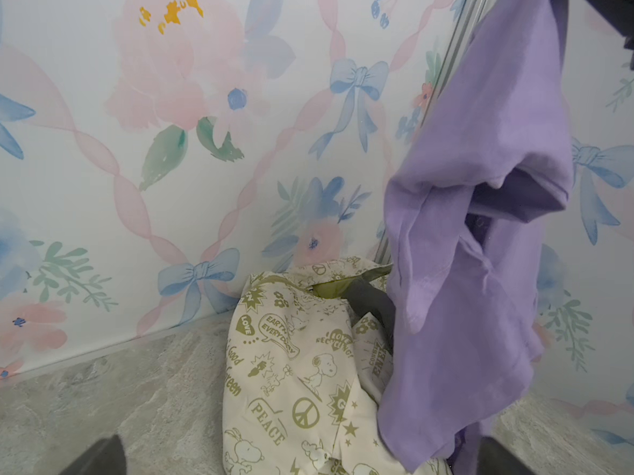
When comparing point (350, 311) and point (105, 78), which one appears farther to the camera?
point (350, 311)

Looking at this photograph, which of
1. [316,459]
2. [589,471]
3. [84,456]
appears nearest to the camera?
[84,456]

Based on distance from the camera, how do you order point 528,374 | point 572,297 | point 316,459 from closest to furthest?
1. point 528,374
2. point 316,459
3. point 572,297

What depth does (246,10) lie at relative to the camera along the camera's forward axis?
456 mm

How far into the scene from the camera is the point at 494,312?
29.6 cm

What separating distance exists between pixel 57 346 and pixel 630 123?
90.4cm

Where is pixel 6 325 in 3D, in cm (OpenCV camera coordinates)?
(-37.1, 9.9, 40.5)

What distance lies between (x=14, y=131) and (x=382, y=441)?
18.86 inches

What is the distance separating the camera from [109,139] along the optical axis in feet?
1.333

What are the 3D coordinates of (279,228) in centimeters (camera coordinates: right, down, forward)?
(-7.1, -1.4, 66.0)

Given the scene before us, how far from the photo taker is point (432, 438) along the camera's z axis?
360 mm

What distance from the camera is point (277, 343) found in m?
0.471

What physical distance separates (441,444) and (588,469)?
347 millimetres

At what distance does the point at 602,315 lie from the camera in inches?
25.66

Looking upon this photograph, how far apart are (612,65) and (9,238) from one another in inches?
34.46

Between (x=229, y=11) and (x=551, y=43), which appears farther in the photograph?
(x=229, y=11)

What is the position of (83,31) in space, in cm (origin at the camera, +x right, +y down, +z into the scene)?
(-23.2, -19.1, 35.2)

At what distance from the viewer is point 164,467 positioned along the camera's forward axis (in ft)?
1.228

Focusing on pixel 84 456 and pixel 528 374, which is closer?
pixel 84 456

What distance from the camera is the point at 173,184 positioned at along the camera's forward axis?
1.581 ft

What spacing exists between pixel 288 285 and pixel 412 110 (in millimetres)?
449

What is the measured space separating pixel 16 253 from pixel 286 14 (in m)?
0.433

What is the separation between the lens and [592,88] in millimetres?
632
